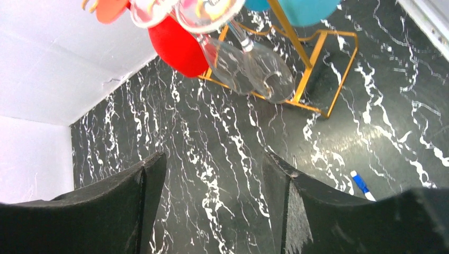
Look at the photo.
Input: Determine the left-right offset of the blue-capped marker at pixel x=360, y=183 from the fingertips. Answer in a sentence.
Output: The sideways correction needed to align the end effector with the blue-capped marker at pixel x=360, y=183 is 239 millimeters to the right.
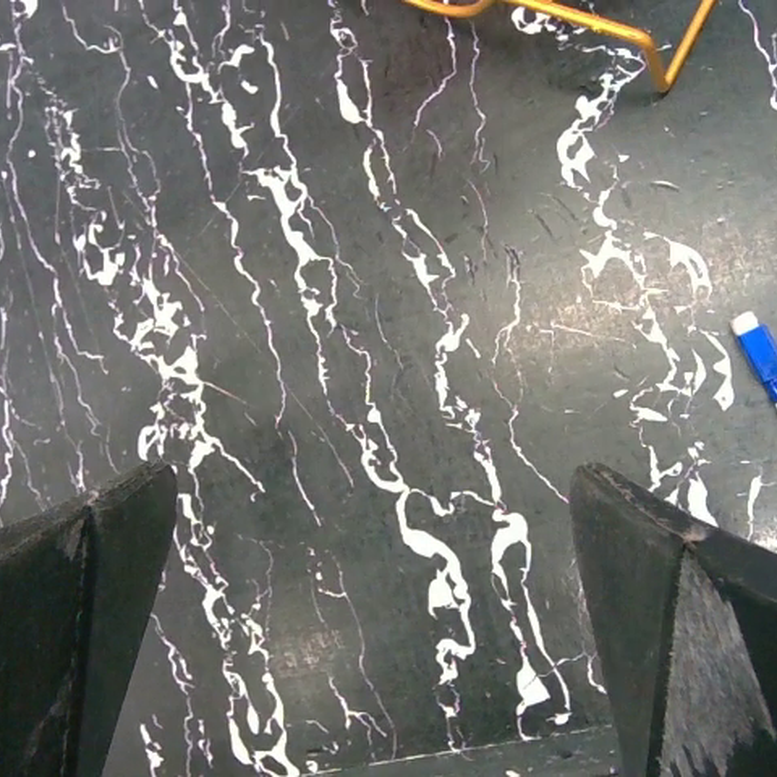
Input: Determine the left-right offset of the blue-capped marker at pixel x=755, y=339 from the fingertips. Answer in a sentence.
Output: The sideways correction needed to align the end effector with the blue-capped marker at pixel x=755, y=339 is 157 millimeters to the right.
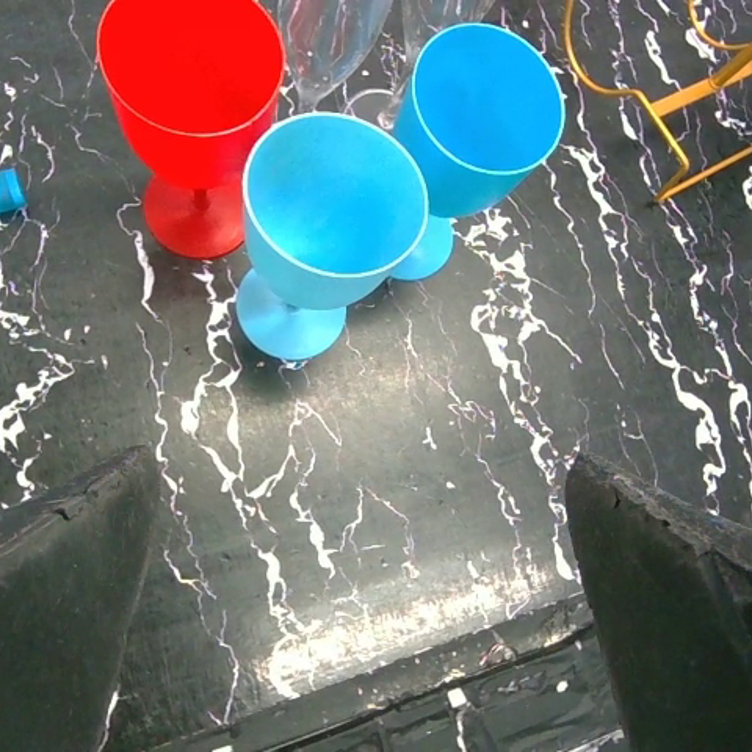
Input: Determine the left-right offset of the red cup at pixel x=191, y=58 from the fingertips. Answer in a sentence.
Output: The sideways correction needed to align the end effector with the red cup at pixel x=191, y=58 is 91 millimeters to the left.
